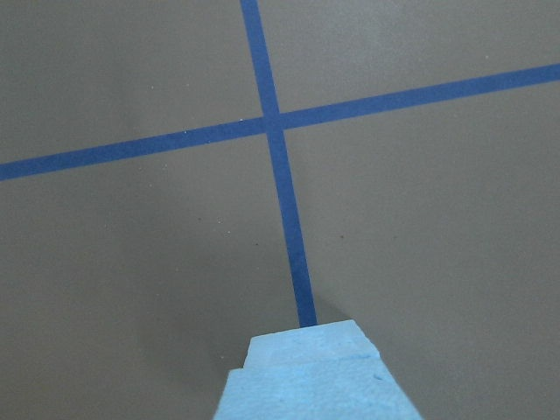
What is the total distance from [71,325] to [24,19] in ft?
0.606

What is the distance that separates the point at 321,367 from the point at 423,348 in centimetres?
11.1

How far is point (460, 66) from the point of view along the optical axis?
235mm

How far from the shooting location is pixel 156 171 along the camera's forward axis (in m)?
0.237

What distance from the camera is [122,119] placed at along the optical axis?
23.9 cm

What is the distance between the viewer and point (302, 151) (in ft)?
0.772

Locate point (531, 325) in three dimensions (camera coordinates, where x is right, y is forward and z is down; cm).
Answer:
(14.1, 22.7, 6.4)

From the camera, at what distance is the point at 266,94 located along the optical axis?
0.237 m

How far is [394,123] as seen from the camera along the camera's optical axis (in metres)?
0.235

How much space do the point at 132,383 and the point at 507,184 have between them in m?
0.241

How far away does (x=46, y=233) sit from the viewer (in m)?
0.237

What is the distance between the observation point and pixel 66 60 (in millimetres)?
242

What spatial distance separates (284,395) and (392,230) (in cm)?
13.1

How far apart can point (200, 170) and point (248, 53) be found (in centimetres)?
7.4

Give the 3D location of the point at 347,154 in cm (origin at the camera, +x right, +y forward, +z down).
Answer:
(3.9, 23.5, -3.3)

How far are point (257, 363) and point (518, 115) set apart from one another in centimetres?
19.9

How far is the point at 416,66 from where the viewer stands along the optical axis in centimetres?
23.6

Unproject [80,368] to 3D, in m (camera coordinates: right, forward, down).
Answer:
(-0.114, 0.232, 0.090)
